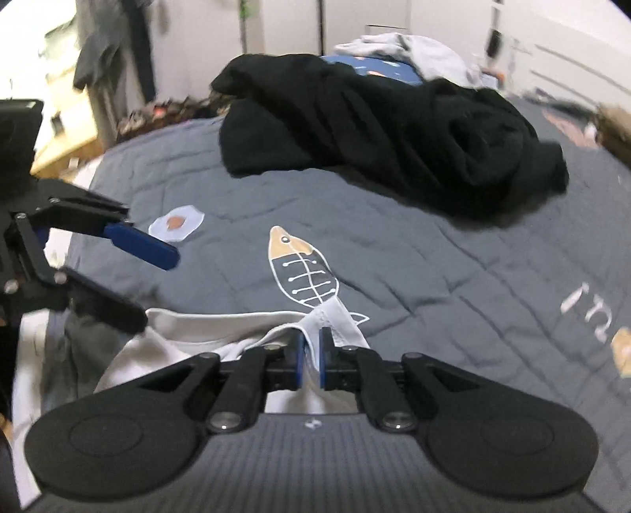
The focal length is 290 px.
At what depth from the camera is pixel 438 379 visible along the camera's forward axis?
7.9 centimetres

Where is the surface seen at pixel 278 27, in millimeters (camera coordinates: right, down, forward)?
(-214, -1489, 1391)

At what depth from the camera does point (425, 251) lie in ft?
0.926

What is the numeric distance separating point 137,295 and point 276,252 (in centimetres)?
15.0

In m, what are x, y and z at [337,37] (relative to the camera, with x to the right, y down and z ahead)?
(0.168, -1.551, 1.563)

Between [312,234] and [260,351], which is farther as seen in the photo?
[312,234]

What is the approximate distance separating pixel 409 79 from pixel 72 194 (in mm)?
957

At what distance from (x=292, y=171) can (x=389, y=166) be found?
14.0 cm

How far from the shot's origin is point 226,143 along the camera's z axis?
1.321 ft

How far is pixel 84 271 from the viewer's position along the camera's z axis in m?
0.282

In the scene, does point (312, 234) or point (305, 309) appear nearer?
point (305, 309)

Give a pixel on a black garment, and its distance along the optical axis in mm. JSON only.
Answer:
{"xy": [374, 130], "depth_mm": 306}

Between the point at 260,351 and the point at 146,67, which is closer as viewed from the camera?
the point at 260,351

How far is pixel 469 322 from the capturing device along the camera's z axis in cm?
22.6

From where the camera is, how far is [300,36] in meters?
1.486

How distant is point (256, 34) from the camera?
1.461 meters

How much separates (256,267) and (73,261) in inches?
10.70

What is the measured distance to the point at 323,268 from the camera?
27.2 centimetres
